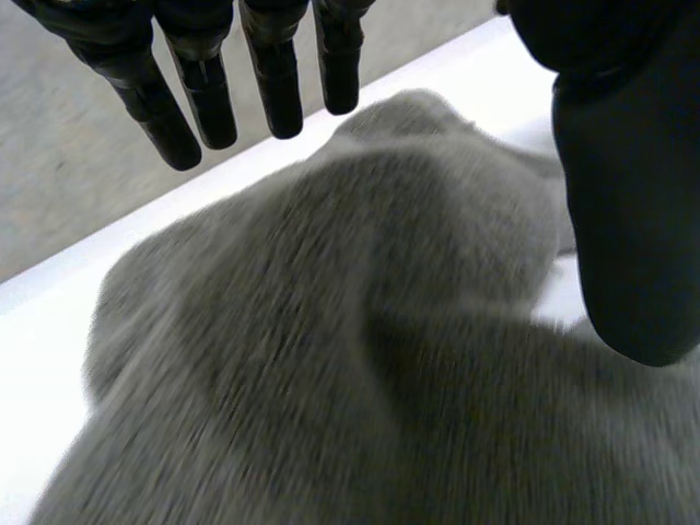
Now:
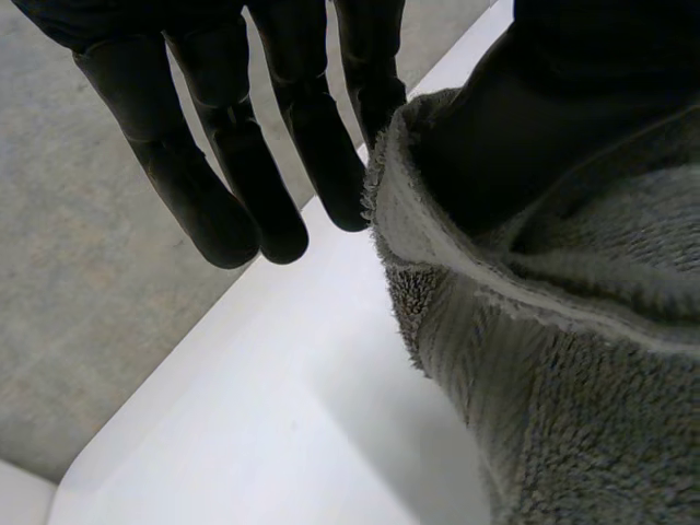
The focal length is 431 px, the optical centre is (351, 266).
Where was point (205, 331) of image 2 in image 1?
[65, 258]
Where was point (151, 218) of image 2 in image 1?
[42, 127]
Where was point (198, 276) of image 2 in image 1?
[80, 201]
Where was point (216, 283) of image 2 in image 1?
[98, 214]
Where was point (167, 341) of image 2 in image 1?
[28, 257]
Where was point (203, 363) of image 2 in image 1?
[42, 288]
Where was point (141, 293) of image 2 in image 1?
[10, 200]
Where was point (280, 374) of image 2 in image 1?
[85, 317]
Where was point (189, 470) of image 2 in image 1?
out of view
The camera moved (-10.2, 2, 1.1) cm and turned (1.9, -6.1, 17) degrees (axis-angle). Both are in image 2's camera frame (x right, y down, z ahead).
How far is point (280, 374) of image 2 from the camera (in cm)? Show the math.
Match in image 1: (85, 317)
Lens distortion: small
Corrected for the turn = (85, 317) rotated by (-1.9, 6.1, -17) degrees = (169, 394)
Parallax in x = 169 - 280 = -111 px
Pixels from centre = 169 - 351 = -182 px
Depth = (focal length * move right - pixels from centre * move ahead) / parallax = (431 * (-10.2) - (-182) * 1.1) / (-111) = (-4396.2 - (-200.2)) / (-111) = -4196 / (-111) = 37.8 cm
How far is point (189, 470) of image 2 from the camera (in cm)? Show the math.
Match in image 1: out of view, so can't triangulate
Depth ≈ 36.3 cm
